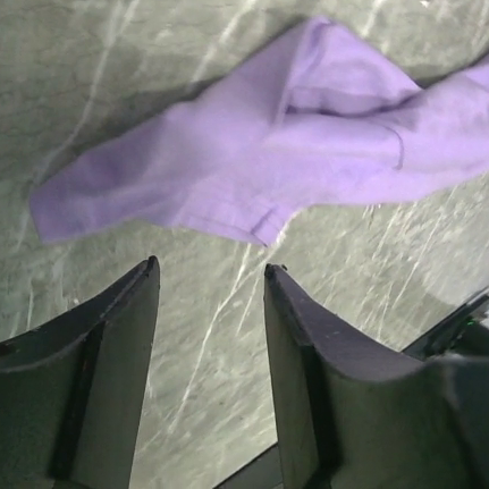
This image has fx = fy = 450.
1. How far should I advance the hand so its fingertips are level with the purple cloth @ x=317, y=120 (inches)?
3.9
2. What side-to-side motion aligns the claw with the purple cloth (inches)? Positive means right.
1.9
